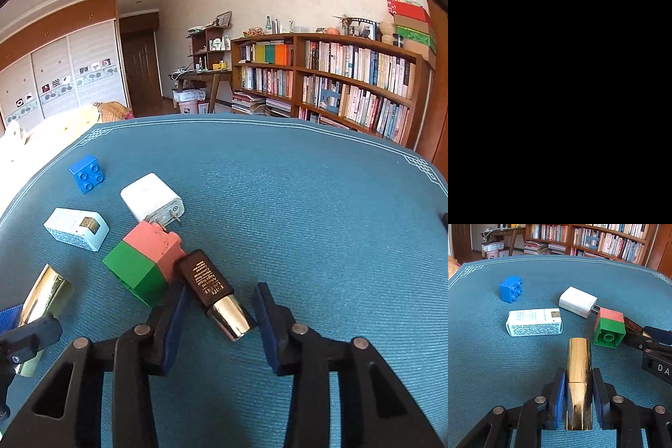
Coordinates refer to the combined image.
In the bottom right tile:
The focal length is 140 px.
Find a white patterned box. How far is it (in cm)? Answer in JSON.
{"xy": [534, 322], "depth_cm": 15.3}
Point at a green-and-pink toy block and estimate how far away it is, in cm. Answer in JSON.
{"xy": [610, 328], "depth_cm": 15.6}
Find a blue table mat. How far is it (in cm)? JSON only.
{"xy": [465, 358], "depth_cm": 13.0}
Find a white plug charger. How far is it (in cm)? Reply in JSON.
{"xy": [578, 301], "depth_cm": 19.4}
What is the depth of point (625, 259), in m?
1.10
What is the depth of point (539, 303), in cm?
21.1
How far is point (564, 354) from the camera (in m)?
0.16
